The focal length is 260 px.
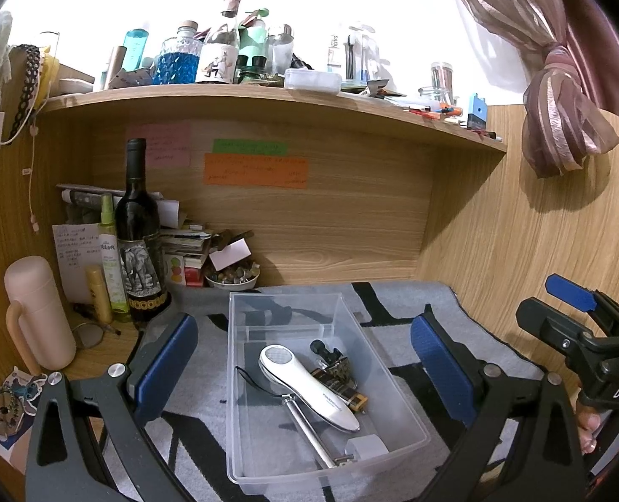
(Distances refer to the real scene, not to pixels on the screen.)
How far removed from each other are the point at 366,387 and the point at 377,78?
0.547m

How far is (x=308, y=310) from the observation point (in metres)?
0.380

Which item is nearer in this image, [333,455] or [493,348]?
[333,455]

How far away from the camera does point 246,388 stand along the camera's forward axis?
0.278 m

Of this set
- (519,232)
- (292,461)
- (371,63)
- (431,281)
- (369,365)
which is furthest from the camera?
(431,281)

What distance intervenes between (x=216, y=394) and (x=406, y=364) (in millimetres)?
269

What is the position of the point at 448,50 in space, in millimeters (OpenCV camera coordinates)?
(379, -533, 461)

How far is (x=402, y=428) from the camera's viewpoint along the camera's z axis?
19.3 cm

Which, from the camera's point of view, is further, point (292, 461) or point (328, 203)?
point (328, 203)

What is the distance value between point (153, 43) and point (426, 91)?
518mm

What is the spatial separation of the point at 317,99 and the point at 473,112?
0.338 m

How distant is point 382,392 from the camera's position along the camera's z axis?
0.237 m

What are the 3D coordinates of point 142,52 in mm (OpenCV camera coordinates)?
(-273, -322, 258)

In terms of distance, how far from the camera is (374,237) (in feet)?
1.962

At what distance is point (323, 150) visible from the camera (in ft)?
1.636

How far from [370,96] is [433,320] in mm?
296

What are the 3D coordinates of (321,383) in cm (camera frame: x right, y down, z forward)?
(1.4, 15.5, 27.3)

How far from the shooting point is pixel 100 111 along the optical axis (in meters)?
0.232

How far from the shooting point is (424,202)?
1.946ft

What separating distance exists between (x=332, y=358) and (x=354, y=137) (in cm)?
42.6

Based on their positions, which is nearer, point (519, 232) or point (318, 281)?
point (519, 232)

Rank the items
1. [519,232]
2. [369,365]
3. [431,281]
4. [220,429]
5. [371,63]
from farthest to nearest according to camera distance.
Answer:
[431,281] → [371,63] → [519,232] → [369,365] → [220,429]

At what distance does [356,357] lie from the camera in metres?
0.308
